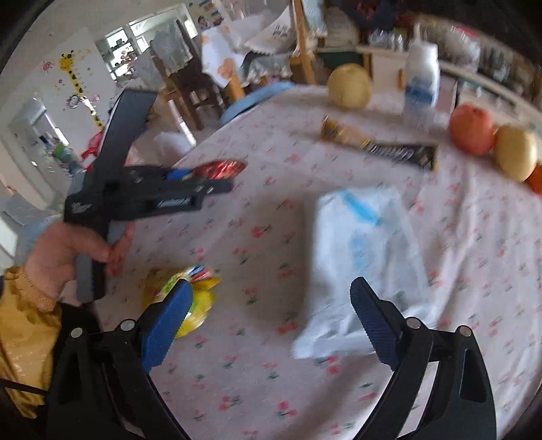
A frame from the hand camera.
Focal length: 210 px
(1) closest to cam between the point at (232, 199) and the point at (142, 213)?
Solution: The point at (232, 199) and the point at (142, 213) differ in depth, and the closer of them is the point at (142, 213).
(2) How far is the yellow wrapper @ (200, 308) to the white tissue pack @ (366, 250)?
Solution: From the yellow wrapper @ (200, 308) to the white tissue pack @ (366, 250) it is 13.4 cm.
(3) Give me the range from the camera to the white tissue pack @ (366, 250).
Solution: From the lens, the white tissue pack @ (366, 250) is about 15.0 cm away.
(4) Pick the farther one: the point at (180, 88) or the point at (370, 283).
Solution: Between the point at (370, 283) and the point at (180, 88), the one that lies farther from the camera is the point at (180, 88).
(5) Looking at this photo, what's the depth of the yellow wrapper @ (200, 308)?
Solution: Relative to the camera, the yellow wrapper @ (200, 308) sits at a depth of 14.1 cm.
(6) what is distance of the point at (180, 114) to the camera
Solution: Seen from the camera, the point at (180, 114) lies at a depth of 188.2 cm.
